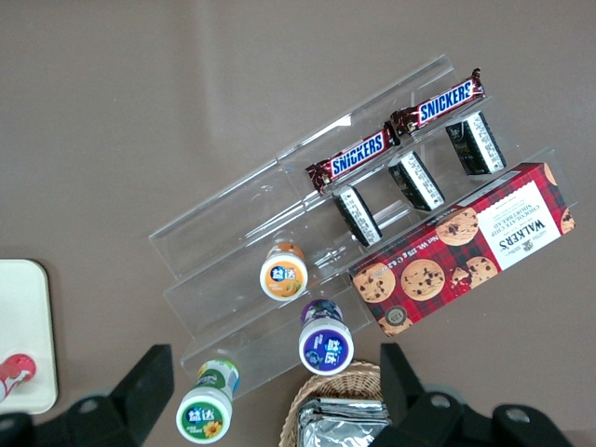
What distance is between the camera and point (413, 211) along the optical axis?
55.9 cm

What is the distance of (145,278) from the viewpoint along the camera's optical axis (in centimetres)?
58.3

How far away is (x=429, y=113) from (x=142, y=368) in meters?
0.417

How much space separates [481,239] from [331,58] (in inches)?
13.21

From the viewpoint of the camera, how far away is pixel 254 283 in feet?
1.902

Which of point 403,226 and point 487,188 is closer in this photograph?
point 487,188

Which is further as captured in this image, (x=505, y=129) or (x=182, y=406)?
(x=505, y=129)

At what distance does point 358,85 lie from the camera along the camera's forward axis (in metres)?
0.552

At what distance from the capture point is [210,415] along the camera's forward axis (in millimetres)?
382

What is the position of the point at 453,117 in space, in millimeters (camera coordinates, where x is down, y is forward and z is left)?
(-120, 431, -174)

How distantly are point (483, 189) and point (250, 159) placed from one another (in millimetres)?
324

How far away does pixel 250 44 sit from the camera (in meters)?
0.545

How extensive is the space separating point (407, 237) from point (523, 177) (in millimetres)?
137

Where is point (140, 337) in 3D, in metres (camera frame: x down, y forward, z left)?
(0.189, 0.600, 0.264)

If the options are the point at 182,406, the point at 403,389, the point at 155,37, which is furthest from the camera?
the point at 155,37

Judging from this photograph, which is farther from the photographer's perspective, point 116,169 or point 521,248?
point 116,169

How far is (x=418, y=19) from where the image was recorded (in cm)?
54.1

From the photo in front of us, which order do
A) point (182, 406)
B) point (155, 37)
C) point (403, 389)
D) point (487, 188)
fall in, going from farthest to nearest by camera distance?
point (155, 37) > point (487, 188) > point (182, 406) > point (403, 389)

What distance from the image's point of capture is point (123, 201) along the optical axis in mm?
567

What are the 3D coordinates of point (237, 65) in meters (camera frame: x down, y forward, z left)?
(-0.230, 0.549, 0.097)

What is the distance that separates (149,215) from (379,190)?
357 millimetres

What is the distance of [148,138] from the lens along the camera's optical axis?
55.6 cm

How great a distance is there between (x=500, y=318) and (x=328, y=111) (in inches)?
16.89
